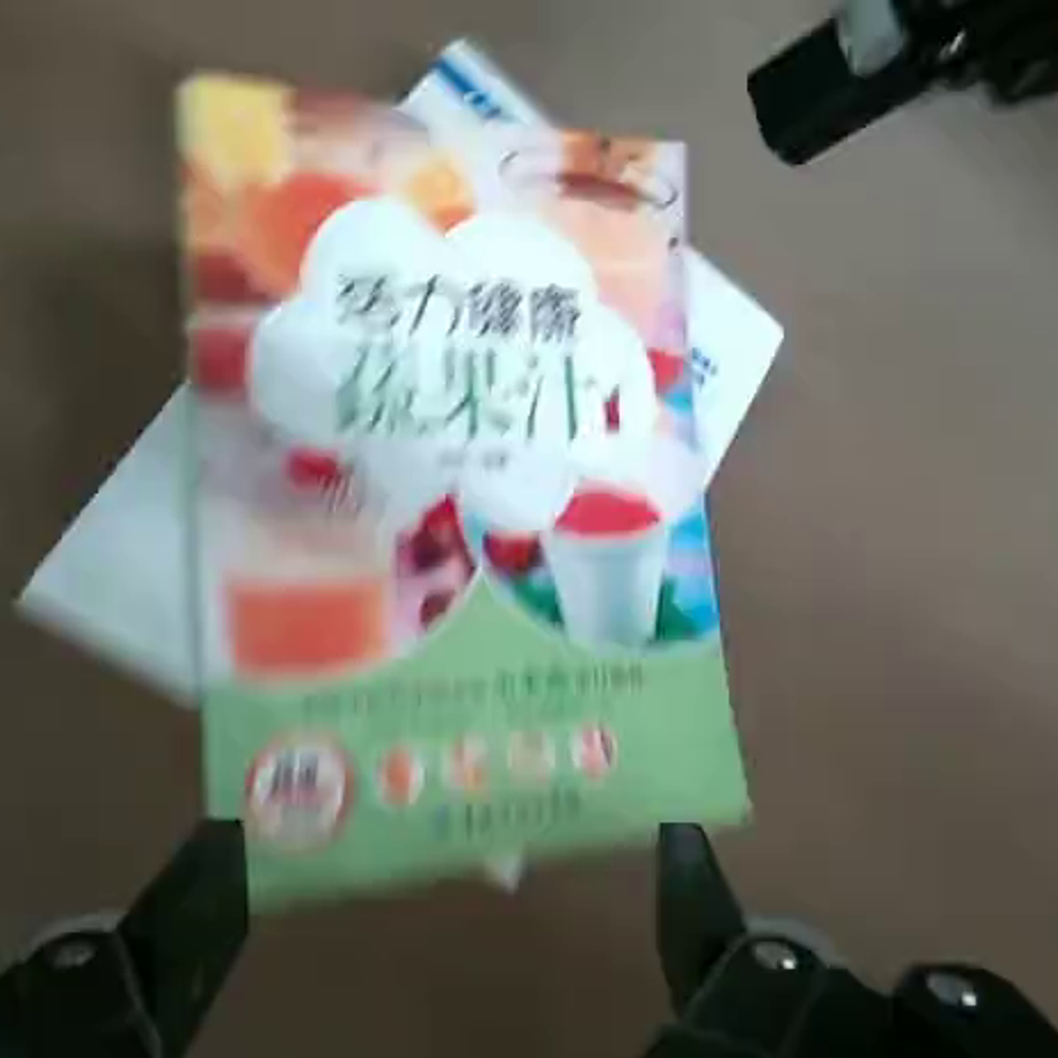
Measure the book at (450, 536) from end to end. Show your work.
Real span: about 24.3 cm
Edge pixels: (408, 115), (483, 861)
Span in the image = sqrt((483 - 408)^2 + (861 - 115)^2) = 750 px
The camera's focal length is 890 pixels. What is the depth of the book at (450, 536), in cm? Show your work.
Distance from the camera = focal length * real span / span in the image = 890 * 24.3 / 750 = 28.8 cm
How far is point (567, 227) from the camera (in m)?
0.315
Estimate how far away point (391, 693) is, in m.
0.269
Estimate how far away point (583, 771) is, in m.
0.286
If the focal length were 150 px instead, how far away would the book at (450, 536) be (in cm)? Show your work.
Distance from the camera = focal length * real span / span in the image = 150 * 24.3 / 750 = 4.9 cm
